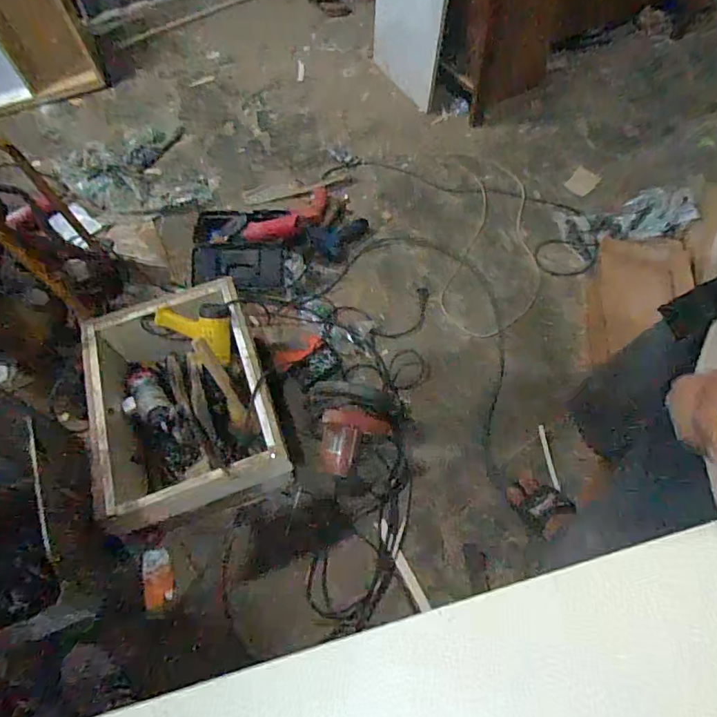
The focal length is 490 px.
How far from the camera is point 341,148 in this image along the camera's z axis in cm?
185.5

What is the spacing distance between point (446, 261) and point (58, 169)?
4.730 feet

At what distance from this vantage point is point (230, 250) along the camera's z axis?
1.532m

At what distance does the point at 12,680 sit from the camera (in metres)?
0.871

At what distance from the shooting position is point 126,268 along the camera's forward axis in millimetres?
1491

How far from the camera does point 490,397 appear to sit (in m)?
1.317

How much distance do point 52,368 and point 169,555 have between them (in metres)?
0.647

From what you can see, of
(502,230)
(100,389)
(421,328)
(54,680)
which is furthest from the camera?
(502,230)

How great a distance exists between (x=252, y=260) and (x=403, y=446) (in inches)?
29.42

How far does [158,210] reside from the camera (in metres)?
1.708

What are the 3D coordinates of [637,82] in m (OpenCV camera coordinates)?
(1.085, -1.073, 1.850)

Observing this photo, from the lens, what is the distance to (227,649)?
1.035 meters

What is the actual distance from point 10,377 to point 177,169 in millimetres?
926

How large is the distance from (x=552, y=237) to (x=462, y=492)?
0.936 metres

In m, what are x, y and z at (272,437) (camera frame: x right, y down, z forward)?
(-0.183, 0.171, 1.051)

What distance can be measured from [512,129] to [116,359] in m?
1.629

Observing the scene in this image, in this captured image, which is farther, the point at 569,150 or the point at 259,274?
the point at 569,150

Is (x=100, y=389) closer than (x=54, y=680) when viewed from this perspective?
No

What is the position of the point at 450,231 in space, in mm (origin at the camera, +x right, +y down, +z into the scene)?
(317, -438, 1660)

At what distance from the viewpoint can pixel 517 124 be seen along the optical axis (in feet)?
6.121

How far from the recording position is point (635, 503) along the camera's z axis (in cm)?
108.8

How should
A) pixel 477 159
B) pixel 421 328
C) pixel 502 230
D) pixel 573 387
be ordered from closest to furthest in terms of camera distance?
pixel 573 387 < pixel 421 328 < pixel 502 230 < pixel 477 159

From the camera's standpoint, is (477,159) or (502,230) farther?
(477,159)
